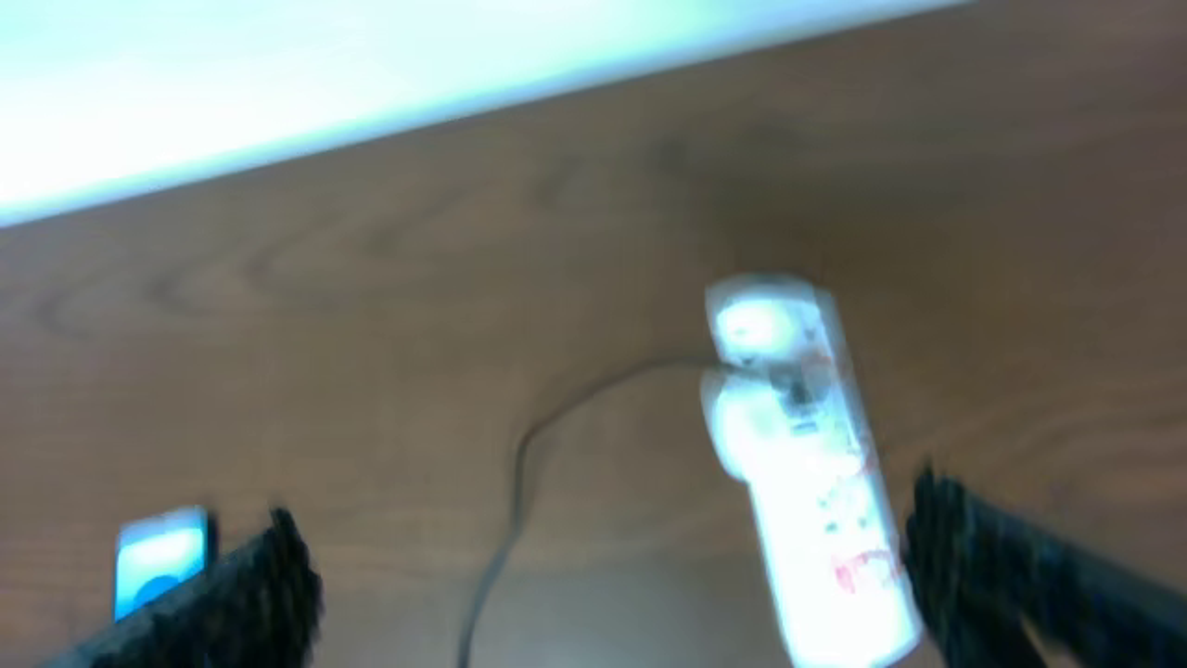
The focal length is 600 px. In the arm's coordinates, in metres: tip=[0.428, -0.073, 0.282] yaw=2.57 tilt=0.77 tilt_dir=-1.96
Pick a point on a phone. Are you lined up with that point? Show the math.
Phone: at (167, 540)
Spot straight below the gripper: (673, 540)
Offset right in the picture ≈ -0.344 m
Offset up in the picture ≈ -0.003 m
Picture right, in the arm's axes = (cos(yaw), sin(yaw)) = (cos(2.57), sin(2.57)) = (-0.841, 0.541)
Picture up, in the arm's axes = (-sin(yaw), cos(yaw)) = (-0.541, -0.841)
Move = offset right × picture right + offset up × picture up = -0.344 × (-0.841, 0.541) + (-0.003) × (-0.541, -0.841) = (0.291, -0.184) m
Target = tip + move = (0.428, -0.073) + (0.291, -0.184) = (0.719, -0.257) m
Length of the move = √(0.291² + (-0.184)²) = 0.344 m
Lined up (within 0.02 m)? 0.344 ≥ 0.02, so no
